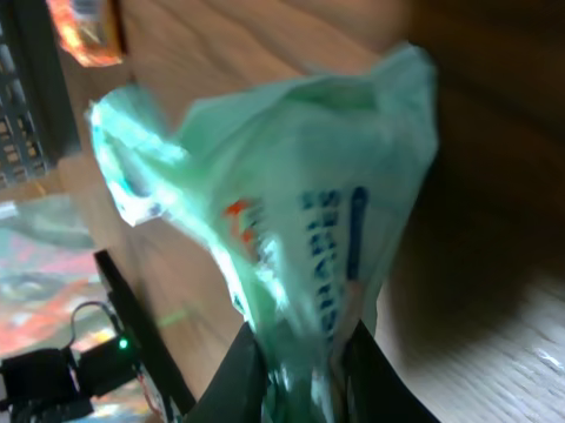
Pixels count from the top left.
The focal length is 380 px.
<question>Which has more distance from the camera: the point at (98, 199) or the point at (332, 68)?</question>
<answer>point at (98, 199)</answer>
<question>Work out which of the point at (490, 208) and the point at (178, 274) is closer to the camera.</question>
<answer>point at (490, 208)</answer>
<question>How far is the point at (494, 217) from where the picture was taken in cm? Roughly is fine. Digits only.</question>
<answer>8</answer>
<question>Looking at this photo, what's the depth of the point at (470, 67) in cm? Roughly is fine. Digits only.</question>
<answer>8</answer>
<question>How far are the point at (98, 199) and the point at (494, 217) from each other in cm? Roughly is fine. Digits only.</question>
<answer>54</answer>
